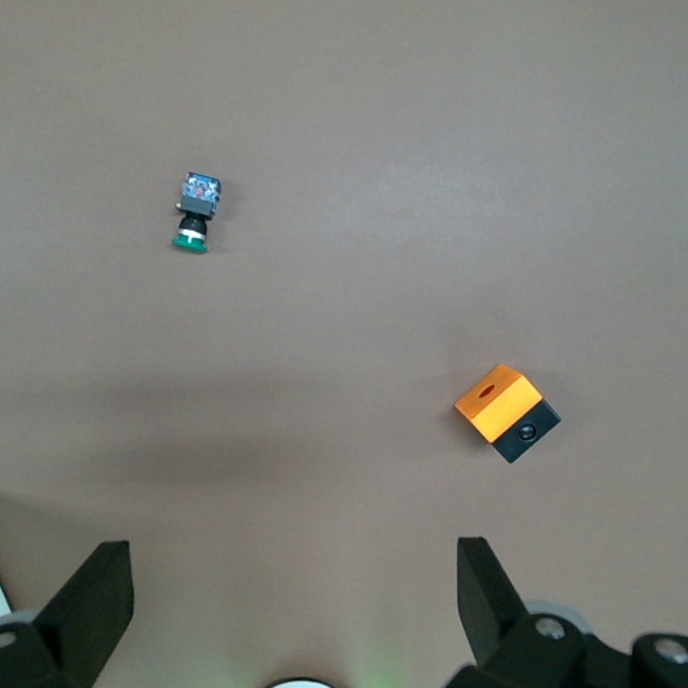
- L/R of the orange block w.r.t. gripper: Right
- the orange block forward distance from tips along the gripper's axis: 40.0 cm
